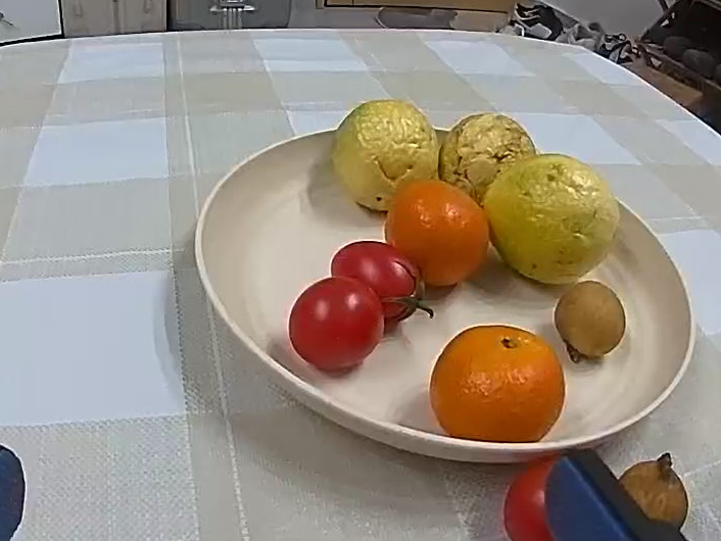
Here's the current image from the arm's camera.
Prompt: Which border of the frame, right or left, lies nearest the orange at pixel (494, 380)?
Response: right

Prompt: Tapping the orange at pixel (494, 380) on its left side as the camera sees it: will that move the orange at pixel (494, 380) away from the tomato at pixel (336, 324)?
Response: yes

